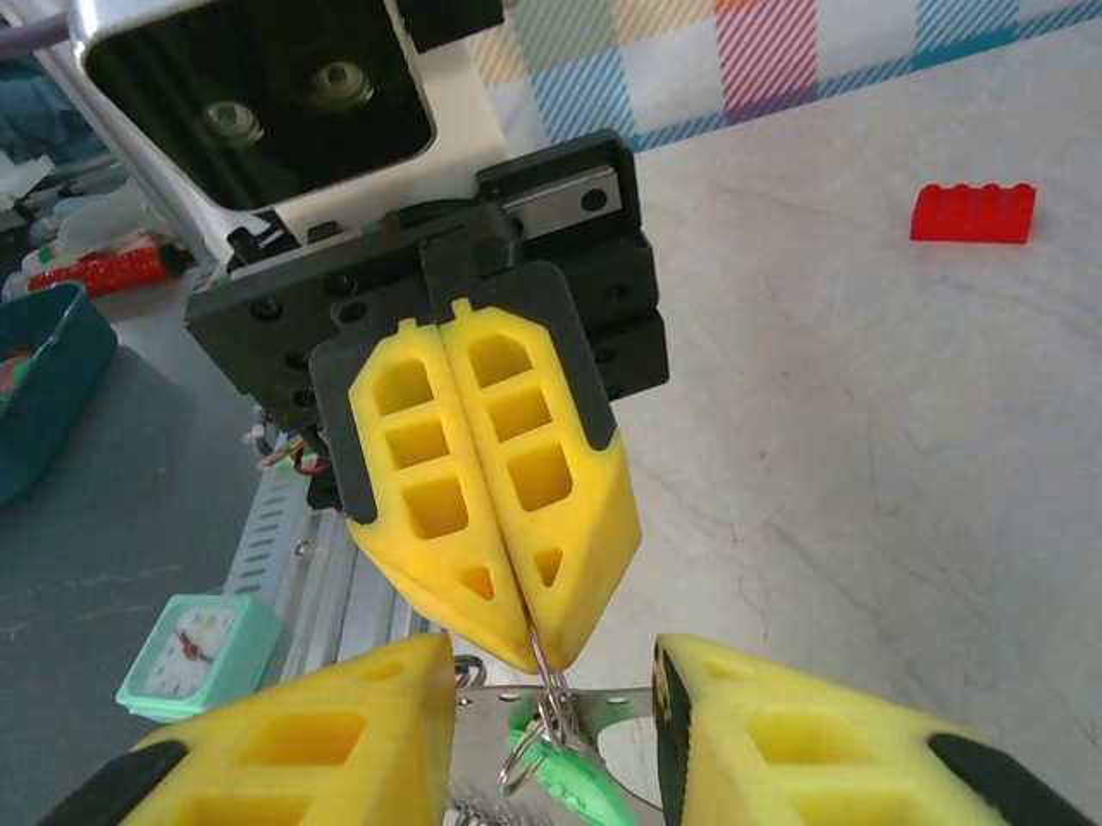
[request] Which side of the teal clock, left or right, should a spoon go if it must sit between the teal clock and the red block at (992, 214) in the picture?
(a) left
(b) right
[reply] b
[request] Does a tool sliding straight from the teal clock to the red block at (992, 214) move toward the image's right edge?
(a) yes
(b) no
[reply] a
